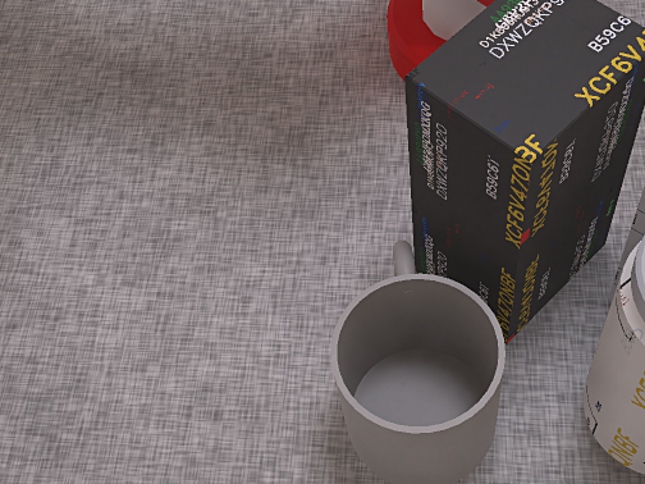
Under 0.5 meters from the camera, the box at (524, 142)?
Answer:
Yes
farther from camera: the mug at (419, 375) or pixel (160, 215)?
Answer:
Pixel (160, 215)
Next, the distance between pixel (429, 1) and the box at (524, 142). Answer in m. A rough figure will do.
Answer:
0.23 meters
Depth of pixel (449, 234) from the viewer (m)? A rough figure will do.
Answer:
0.47 meters
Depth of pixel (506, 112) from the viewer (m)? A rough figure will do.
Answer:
0.38 meters
